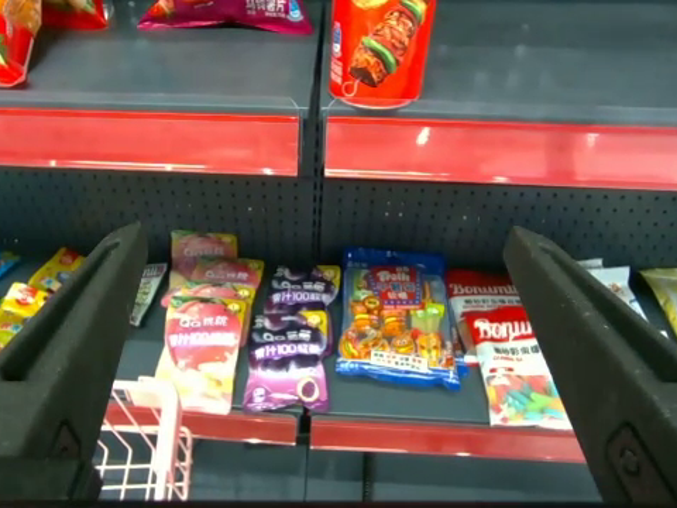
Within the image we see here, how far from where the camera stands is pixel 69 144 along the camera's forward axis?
30.1cm

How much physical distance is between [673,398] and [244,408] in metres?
0.55

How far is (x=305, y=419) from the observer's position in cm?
58.0

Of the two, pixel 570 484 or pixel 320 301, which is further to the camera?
pixel 570 484

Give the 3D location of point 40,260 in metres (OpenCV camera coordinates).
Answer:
(-0.511, 0.011, 0.735)

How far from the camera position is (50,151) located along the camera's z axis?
303mm

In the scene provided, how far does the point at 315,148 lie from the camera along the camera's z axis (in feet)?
1.03

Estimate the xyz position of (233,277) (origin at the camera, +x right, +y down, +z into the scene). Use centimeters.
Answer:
(-16.7, 3.8, 71.2)

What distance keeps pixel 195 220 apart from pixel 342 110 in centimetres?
49.4

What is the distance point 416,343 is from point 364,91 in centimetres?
41.2

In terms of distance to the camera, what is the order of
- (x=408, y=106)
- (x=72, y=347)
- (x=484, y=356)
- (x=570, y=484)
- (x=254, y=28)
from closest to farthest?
(x=72, y=347)
(x=408, y=106)
(x=254, y=28)
(x=484, y=356)
(x=570, y=484)

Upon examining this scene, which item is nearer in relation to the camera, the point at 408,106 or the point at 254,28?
the point at 408,106

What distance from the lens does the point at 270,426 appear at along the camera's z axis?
0.57 metres

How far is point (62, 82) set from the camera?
1.064 ft

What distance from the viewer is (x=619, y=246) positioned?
2.590ft

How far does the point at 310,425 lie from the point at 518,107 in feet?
1.45

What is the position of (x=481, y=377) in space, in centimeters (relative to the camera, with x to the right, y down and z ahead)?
(19.2, 16.8, 63.6)

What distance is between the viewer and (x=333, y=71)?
31.8 centimetres

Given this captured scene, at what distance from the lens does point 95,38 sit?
0.41m

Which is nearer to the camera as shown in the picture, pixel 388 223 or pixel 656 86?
pixel 656 86

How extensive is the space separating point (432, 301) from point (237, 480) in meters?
0.52

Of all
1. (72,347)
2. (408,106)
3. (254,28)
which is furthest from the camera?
(254,28)

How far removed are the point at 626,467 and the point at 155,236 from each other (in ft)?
2.48
